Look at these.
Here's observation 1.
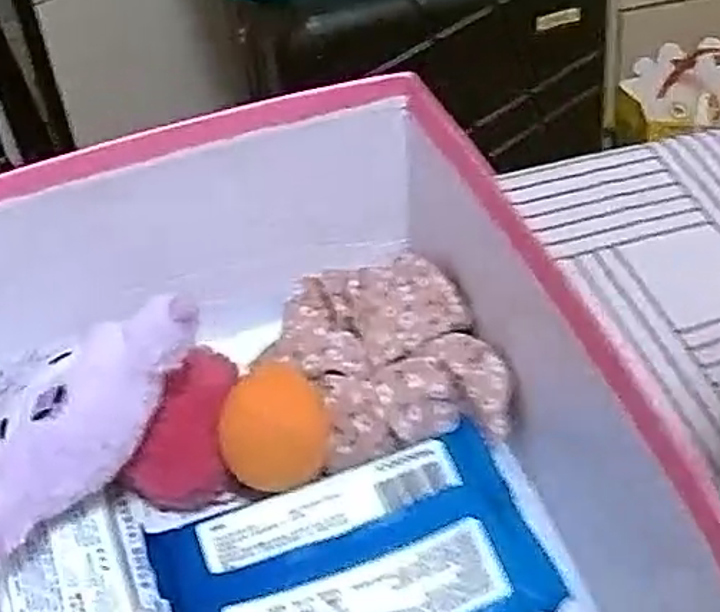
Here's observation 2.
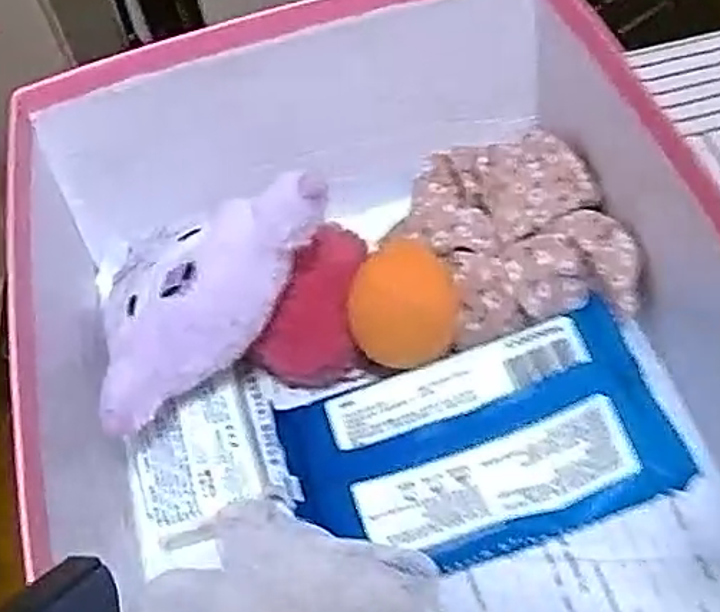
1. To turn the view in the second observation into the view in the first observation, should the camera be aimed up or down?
up
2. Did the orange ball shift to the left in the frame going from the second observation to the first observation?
yes
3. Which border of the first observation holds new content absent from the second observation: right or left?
right
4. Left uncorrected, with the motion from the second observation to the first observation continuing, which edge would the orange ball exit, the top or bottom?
bottom
